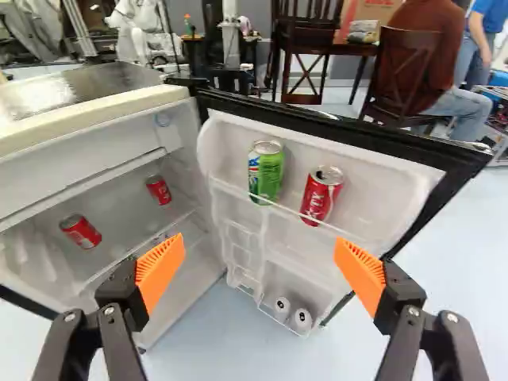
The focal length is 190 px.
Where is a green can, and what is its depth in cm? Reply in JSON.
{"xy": [265, 154], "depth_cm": 31.0}
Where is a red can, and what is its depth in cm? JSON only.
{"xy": [155, 182], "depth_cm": 62.2}
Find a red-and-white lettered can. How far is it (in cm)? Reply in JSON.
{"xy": [325, 180], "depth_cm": 28.7}
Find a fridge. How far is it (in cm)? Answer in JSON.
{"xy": [108, 118], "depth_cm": 30.0}
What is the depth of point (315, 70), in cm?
180.2
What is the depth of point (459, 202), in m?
1.323
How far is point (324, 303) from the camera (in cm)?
55.5
